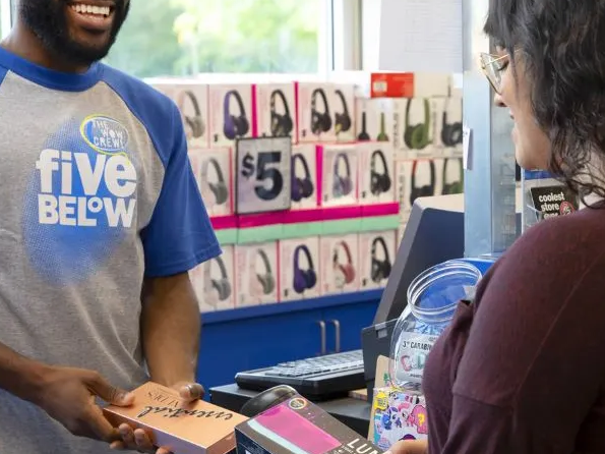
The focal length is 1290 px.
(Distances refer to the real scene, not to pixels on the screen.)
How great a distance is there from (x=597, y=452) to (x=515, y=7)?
49 centimetres

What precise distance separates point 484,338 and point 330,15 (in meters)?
5.30

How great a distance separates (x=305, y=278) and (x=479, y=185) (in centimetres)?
297

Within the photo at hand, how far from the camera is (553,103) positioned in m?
1.36

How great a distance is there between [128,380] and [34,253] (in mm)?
313

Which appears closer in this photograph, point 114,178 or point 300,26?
point 114,178

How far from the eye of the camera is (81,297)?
2.31 m

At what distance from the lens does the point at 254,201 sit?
510 centimetres

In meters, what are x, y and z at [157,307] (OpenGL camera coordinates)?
(-0.28, -0.15, -2.49)

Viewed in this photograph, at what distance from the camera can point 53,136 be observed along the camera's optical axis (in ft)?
7.50

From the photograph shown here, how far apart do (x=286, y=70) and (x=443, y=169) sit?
1.03 m

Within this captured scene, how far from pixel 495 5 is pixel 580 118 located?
0.62ft

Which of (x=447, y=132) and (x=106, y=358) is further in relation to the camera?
(x=447, y=132)

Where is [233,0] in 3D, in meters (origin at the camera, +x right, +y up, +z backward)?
(-0.32, 1.06, -6.10)

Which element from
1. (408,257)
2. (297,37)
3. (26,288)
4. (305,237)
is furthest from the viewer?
(297,37)

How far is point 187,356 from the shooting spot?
2448 mm

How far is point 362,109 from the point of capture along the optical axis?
5.43m

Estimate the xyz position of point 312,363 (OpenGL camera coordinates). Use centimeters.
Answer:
(2, -29, -274)

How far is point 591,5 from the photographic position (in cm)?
132

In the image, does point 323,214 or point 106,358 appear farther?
point 323,214

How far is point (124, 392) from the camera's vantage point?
2.16m

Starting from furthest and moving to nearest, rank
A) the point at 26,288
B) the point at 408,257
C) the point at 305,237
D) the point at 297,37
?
the point at 297,37 → the point at 305,237 → the point at 408,257 → the point at 26,288

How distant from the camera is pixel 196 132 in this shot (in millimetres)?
4930
